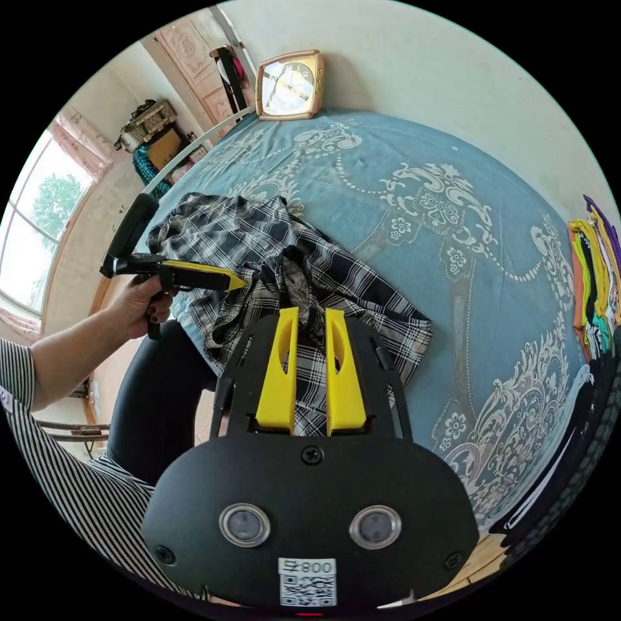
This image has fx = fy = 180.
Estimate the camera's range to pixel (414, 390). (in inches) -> It's about 6.9 in away.
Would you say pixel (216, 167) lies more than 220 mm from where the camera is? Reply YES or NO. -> YES
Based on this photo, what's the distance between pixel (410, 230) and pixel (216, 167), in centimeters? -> My estimate is 58.4 cm.
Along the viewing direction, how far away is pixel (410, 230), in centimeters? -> It's 22.5 cm away.
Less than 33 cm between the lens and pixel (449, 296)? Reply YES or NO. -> YES
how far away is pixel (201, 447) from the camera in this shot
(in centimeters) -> It's 4.2 cm away.
